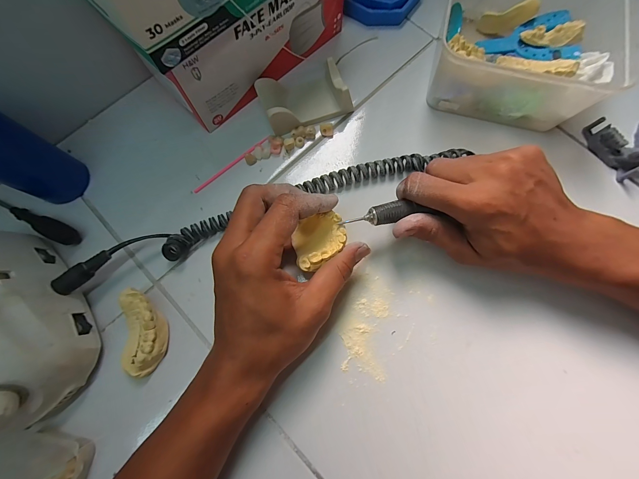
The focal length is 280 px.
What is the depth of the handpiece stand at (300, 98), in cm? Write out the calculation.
Edge pixels: (263, 108), (344, 82)
Physical span: about 8.7 cm
Span in the image = sqrt((344 - 263)^2 + (108 - 82)^2) = 85 px
Distance = focal length * physical span / span in the image = 280 * 8.7 / 85 = 28.7 cm
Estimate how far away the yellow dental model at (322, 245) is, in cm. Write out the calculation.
Edge pixels: (294, 249), (346, 231)
Physical span: about 4.6 cm
Span in the image = sqrt((346 - 294)^2 + (249 - 231)^2) = 55 px
Distance = focal length * physical span / span in the image = 280 * 4.6 / 55 = 23.4 cm
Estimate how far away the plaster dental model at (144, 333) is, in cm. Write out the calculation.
Edge pixels: (137, 290), (141, 378)
Physical span: about 7.5 cm
Span in the image = sqrt((141 - 137)^2 + (378 - 290)^2) = 88 px
Distance = focal length * physical span / span in the image = 280 * 7.5 / 88 = 23.9 cm
